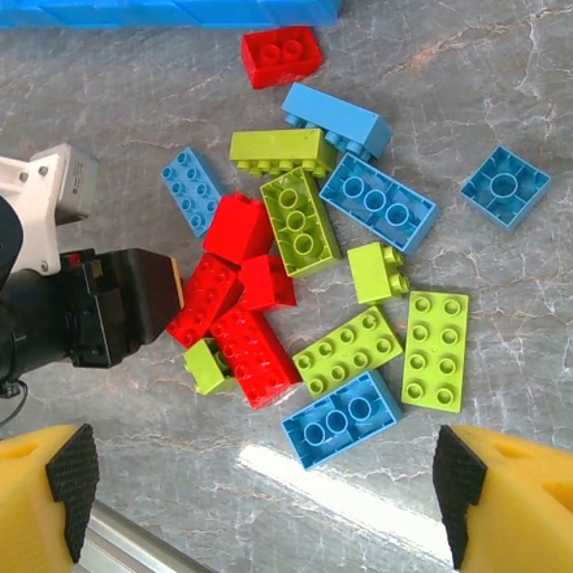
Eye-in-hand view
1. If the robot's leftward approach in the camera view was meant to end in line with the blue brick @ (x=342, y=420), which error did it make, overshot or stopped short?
overshot
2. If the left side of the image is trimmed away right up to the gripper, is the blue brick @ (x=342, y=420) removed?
no
